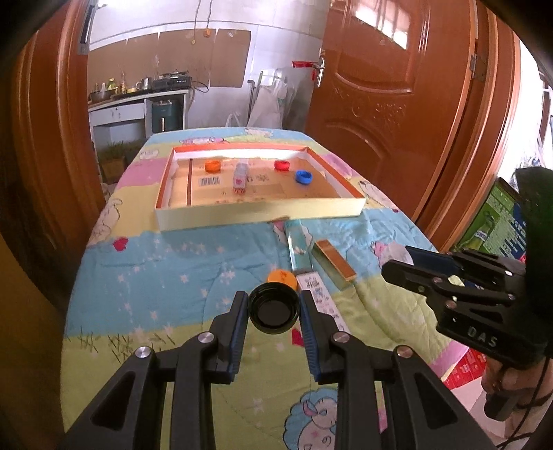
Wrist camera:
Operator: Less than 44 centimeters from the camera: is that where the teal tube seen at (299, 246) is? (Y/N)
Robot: Y.
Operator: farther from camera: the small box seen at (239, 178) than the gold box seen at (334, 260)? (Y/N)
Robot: Y.
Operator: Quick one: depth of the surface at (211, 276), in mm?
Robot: 202 millimeters.
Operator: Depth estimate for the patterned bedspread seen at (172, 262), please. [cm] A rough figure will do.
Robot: 20 centimeters.
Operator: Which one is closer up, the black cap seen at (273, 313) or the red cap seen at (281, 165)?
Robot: The black cap.
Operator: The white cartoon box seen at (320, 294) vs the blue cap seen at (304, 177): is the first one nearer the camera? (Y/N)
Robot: Y.
